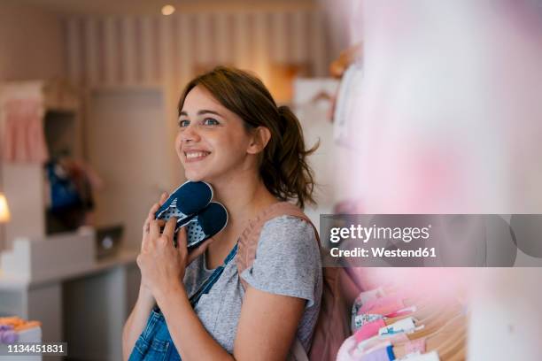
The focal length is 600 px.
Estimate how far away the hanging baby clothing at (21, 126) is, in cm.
330.9
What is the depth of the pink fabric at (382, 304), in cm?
88.5
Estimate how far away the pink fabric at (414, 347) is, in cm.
82.1
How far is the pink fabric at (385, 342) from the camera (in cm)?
85.1
